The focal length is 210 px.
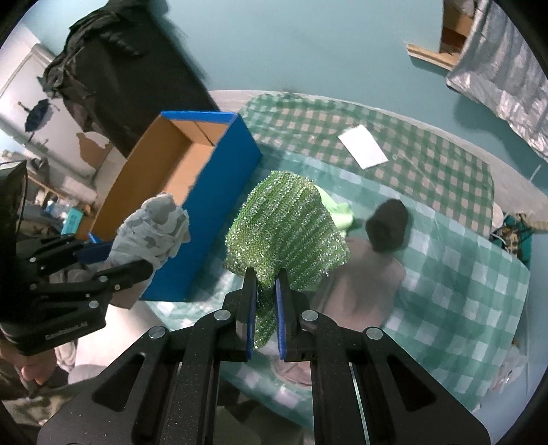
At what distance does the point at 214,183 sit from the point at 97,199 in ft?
8.08

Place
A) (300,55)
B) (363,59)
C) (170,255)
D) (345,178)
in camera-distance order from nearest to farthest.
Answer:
(170,255)
(345,178)
(363,59)
(300,55)

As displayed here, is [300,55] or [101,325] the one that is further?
[300,55]

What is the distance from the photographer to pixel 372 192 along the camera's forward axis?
30.1cm

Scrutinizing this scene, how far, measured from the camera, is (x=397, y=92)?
542mm

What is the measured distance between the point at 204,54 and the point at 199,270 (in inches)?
39.22

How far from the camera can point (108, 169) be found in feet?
6.61

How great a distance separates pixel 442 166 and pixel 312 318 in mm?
843

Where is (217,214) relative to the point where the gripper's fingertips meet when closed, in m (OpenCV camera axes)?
(-0.078, -0.048, 0.205)

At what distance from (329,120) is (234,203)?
0.65 metres

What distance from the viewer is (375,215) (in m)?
0.25

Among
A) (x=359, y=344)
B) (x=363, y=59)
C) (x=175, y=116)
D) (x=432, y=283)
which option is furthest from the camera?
(x=363, y=59)

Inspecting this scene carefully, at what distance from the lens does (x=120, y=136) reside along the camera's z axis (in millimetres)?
837

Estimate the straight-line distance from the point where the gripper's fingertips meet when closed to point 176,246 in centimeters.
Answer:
9.4

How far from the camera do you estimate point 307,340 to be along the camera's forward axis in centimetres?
6.9

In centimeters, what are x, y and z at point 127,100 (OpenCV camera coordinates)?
(-60.7, -53.5, 67.1)

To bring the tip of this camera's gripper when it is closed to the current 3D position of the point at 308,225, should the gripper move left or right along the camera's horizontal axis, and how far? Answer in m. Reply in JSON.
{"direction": "right", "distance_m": 0.023}

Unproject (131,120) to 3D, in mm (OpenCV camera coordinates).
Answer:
(-611, -461, 739)

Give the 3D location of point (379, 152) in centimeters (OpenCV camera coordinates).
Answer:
(41.0, -24.7, 65.2)

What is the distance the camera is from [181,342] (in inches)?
2.58

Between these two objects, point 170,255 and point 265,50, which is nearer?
point 170,255

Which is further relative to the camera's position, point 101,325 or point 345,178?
point 345,178

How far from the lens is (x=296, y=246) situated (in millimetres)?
114

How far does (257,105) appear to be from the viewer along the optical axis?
0.91m

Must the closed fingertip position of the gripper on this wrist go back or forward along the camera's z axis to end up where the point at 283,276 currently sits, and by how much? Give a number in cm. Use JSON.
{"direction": "back", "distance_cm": 2.5}

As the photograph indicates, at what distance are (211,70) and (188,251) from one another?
1.00m

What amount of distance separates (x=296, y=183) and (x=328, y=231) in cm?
3.6
